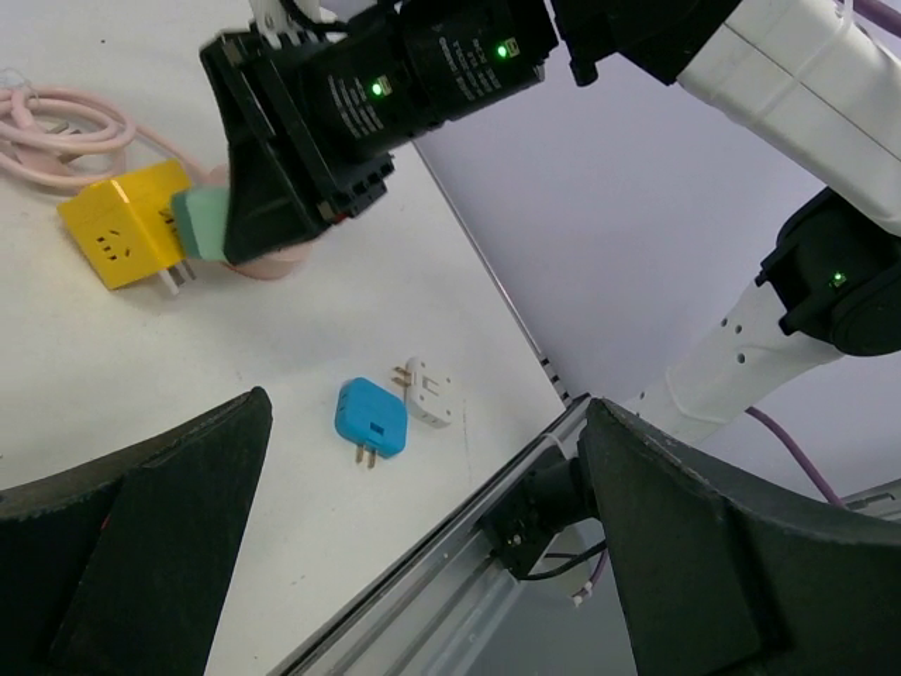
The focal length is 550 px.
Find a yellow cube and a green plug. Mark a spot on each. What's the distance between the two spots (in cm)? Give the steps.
Yellow cube: pixel (124, 242), depth ≈ 33.3 cm
Green plug: pixel (202, 226), depth ≈ 32.4 cm
Gap across the image ≈ 5.2 cm
Depth gap = 33.3 − 32.4 = 0.9 cm
Straight-line distance = √(gap across the image² + depth gap²) = √(5.2² + 0.9²) = 5.3 cm
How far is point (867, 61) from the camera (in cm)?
23.7
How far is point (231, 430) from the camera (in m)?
0.123
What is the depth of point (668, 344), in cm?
78.6
